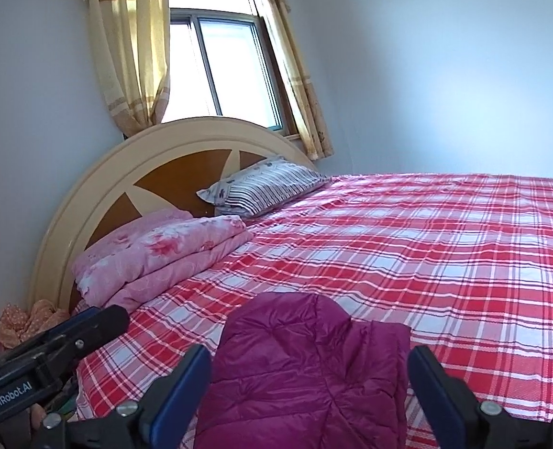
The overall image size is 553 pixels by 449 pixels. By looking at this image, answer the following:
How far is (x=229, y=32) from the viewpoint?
5.658 feet

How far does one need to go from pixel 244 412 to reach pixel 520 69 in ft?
8.044

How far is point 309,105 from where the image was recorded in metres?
1.913

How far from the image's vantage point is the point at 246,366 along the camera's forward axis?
0.302 metres

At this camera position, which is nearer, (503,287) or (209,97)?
(503,287)

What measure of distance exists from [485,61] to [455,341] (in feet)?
7.201

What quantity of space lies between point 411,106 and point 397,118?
159mm

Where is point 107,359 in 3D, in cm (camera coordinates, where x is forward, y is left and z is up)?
(50.7, 37.5, -27.0)

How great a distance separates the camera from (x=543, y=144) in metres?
1.399

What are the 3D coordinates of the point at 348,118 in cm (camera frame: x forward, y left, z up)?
(238.9, -59.4, 94.2)

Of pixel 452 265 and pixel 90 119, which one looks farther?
pixel 90 119

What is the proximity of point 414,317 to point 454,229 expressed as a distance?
37.3 cm

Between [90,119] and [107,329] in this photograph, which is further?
[90,119]

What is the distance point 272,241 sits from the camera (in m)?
0.921

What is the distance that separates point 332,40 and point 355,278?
2.371m

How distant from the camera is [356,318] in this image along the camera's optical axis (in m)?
0.457

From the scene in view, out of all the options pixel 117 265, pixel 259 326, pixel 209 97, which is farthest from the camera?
pixel 209 97

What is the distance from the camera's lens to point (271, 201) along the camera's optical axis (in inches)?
51.34

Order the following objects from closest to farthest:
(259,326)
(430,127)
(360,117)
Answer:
(259,326), (430,127), (360,117)

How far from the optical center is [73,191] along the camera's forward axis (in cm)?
98.2

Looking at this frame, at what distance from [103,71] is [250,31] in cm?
122.4

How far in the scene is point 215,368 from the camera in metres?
0.314

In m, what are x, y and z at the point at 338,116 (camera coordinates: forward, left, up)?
(2.441, -0.521, 0.973)
